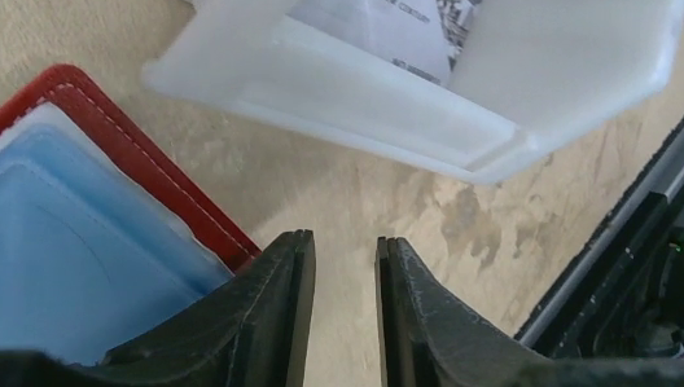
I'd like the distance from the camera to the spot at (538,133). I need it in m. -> 0.159 metres
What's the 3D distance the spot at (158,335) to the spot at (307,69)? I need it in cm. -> 5.9 centimetres
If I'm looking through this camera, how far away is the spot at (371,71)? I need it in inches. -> 4.8 inches
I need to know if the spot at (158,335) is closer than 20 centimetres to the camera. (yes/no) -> yes
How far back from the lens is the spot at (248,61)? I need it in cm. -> 10.6 centimetres
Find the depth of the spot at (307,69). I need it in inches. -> 4.5 inches
